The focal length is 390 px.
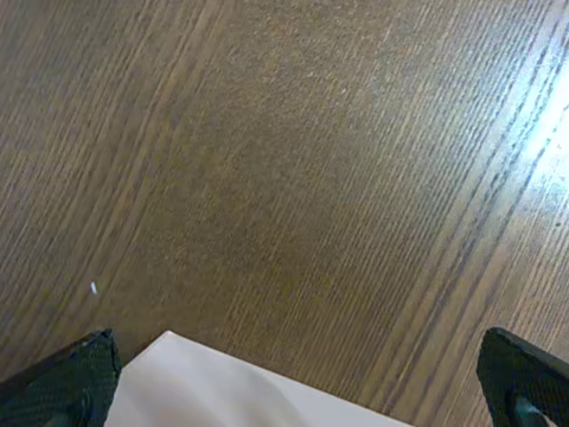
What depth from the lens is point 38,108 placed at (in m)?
0.193

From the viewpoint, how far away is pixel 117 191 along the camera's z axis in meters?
0.190

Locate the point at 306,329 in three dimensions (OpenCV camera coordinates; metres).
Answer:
(0.011, 0.055, 0.184)

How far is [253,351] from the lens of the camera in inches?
7.30

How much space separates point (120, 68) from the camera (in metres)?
0.191

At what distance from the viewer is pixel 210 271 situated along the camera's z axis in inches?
7.37

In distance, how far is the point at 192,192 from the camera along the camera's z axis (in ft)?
0.617

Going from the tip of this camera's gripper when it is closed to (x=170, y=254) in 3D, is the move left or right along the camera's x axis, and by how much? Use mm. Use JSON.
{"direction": "left", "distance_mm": 58}

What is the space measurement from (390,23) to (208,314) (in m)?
0.166

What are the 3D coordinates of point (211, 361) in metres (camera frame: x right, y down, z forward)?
(-0.035, 0.071, 0.187)

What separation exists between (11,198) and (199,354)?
12.0 centimetres

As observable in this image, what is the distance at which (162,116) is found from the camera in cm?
18.9

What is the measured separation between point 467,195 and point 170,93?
0.498 feet

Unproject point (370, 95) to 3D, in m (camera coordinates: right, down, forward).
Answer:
(0.041, -0.057, 0.183)

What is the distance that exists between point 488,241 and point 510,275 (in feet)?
0.063

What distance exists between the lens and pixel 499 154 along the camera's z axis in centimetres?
17.9

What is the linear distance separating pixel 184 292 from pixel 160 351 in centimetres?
3.1

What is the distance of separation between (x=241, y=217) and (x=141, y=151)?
0.192ft

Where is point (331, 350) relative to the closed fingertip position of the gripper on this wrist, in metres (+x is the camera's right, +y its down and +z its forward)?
(0.019, 0.032, 0.088)

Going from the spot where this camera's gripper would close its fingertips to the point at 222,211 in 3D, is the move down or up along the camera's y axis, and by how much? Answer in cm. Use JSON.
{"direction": "up", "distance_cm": 3.5}

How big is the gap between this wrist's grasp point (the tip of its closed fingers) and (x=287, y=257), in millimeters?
91

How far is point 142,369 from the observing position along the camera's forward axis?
18.8 cm
